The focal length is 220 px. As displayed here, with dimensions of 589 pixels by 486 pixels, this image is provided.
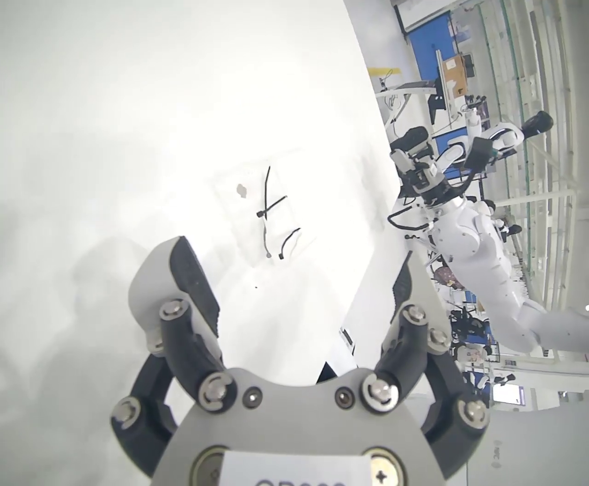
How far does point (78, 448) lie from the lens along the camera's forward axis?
105 mm

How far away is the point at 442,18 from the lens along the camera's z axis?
3750 millimetres

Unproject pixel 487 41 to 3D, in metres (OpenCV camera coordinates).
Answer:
(3.648, -3.923, 3.738)

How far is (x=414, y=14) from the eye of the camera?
391.3 cm

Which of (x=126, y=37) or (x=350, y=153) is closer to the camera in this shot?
(x=126, y=37)

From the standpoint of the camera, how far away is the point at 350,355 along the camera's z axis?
0.868 meters

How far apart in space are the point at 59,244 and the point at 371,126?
0.593m

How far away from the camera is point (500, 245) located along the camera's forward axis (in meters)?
0.435

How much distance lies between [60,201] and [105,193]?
0.023 meters

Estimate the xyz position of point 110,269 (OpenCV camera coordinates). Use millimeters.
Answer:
(-117, 16, 131)

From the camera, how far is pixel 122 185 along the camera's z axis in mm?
141

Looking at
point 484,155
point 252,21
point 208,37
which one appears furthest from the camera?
point 484,155

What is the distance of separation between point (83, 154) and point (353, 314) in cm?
178.5

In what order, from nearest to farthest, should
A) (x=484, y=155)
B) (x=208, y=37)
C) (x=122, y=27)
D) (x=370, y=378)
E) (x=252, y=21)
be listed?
(x=370, y=378) < (x=122, y=27) < (x=208, y=37) < (x=252, y=21) < (x=484, y=155)

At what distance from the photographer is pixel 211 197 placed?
0.191 metres

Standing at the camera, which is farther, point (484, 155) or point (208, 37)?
point (484, 155)

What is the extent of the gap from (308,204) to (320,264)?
0.085m

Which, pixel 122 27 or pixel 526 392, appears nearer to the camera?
pixel 122 27

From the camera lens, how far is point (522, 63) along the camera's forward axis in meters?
3.606

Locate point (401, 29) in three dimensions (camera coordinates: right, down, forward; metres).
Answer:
(2.039, -4.324, 4.136)

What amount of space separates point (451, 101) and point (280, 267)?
7.228ft

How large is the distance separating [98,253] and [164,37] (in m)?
0.182

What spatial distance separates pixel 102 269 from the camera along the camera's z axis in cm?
12.8
